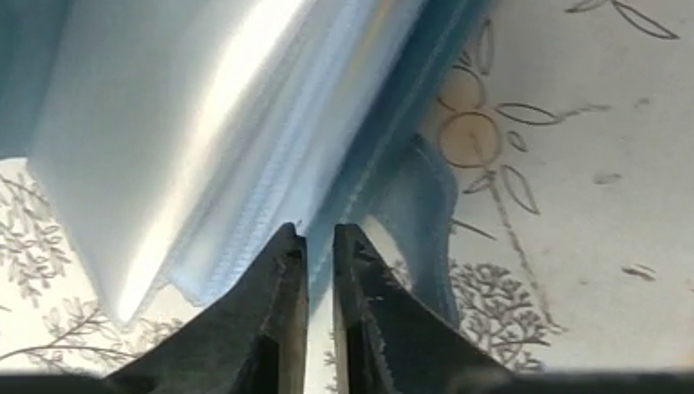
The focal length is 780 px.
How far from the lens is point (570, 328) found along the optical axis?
0.15 meters

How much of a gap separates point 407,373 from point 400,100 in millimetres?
79

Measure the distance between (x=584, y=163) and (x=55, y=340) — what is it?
0.16 meters

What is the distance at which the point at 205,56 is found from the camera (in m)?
0.16

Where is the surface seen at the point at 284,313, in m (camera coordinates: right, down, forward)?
(-0.009, 0.016, 0.112)

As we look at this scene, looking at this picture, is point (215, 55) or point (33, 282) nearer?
point (215, 55)

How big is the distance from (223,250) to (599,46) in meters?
0.09

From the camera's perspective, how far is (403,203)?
159mm

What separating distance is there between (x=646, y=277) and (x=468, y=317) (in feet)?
0.12

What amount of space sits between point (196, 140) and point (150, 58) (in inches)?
0.80

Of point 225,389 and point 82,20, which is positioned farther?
point 82,20

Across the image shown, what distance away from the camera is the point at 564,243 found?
0.489 feet

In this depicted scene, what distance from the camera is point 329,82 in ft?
0.48

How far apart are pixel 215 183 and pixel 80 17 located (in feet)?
0.17

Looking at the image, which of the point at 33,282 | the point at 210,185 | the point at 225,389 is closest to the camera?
the point at 225,389

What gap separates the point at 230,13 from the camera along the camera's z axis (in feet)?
0.49

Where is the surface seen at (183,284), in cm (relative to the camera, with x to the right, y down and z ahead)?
(-3.7, 2.0, 17.7)

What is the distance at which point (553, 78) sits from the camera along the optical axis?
14.0cm

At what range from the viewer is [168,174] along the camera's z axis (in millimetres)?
168

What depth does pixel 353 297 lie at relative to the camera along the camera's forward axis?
0.367 ft

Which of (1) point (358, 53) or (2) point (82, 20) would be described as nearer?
(1) point (358, 53)

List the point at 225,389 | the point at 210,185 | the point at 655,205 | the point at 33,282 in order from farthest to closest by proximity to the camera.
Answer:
the point at 33,282, the point at 210,185, the point at 655,205, the point at 225,389

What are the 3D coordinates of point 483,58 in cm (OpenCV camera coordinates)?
(2.5, -2.6, 14.4)
